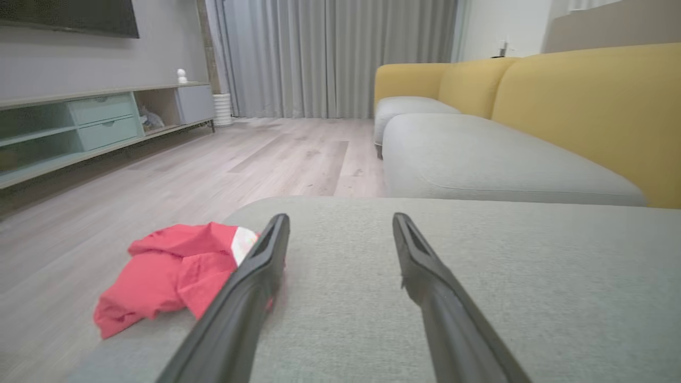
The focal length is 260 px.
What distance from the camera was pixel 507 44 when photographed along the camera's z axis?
1.898 meters

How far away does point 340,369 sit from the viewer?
7.40 inches

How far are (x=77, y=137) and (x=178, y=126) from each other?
2.876 ft

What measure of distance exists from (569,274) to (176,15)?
354.4 centimetres

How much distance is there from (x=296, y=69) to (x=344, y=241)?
364.0 cm

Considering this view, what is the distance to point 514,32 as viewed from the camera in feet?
5.882

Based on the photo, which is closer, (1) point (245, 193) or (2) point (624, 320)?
(2) point (624, 320)

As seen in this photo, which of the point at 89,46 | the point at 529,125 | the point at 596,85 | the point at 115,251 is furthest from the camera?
the point at 89,46

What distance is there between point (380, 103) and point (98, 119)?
2.027 m

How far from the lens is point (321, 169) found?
1678 mm

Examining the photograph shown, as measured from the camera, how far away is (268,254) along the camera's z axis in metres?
0.082

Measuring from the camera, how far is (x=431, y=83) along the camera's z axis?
258.7 centimetres

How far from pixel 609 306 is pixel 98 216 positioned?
1.647m

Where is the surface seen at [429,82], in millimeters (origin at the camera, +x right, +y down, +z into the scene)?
(893, -1215, 2597)

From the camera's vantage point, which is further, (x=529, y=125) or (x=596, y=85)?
(x=529, y=125)

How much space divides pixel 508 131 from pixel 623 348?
3.387ft

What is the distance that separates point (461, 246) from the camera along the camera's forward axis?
30.8 cm

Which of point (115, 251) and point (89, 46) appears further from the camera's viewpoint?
point (89, 46)

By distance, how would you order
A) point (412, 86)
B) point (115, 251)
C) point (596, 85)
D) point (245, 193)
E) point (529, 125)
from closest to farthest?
1. point (596, 85)
2. point (115, 251)
3. point (529, 125)
4. point (245, 193)
5. point (412, 86)

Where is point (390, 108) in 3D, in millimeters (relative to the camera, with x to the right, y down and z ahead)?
(363, -682, 1872)

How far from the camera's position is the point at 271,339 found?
0.694ft

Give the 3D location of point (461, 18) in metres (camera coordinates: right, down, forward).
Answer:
(1.373, -2.093, 2.869)

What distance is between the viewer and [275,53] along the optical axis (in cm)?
336.0
